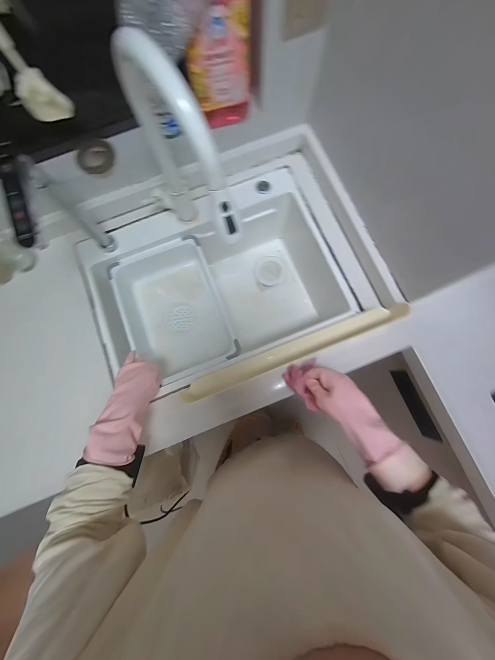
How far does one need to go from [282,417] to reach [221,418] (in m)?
0.796

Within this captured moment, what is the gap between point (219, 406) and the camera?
1.815 feet

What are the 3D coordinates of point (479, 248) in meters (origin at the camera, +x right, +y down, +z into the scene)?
(0.460, -0.161, 0.477)

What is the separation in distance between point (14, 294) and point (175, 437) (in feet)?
1.931

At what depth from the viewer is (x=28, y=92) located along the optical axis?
39.1cm

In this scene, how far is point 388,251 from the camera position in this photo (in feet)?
2.172

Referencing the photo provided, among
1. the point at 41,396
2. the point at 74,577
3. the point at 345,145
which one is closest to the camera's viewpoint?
the point at 74,577

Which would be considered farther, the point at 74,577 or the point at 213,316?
the point at 213,316

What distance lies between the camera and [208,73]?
433mm

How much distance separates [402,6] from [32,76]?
2.353 feet

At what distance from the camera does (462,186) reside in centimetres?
48.6

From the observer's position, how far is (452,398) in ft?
1.972

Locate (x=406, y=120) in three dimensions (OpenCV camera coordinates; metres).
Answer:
(0.368, -0.484, 0.555)

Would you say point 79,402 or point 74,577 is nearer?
point 74,577

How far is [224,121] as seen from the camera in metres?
0.522

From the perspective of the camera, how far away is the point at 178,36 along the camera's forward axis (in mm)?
354

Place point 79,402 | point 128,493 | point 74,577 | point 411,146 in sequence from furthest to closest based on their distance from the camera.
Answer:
point 79,402
point 411,146
point 128,493
point 74,577

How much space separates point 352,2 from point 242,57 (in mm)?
353

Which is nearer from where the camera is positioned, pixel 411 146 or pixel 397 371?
pixel 411 146

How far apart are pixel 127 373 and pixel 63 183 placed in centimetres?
40.6

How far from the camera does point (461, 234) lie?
50.4 cm

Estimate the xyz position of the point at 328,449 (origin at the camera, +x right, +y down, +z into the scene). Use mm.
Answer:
(376, 553, 1115)

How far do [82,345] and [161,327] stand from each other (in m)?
0.452
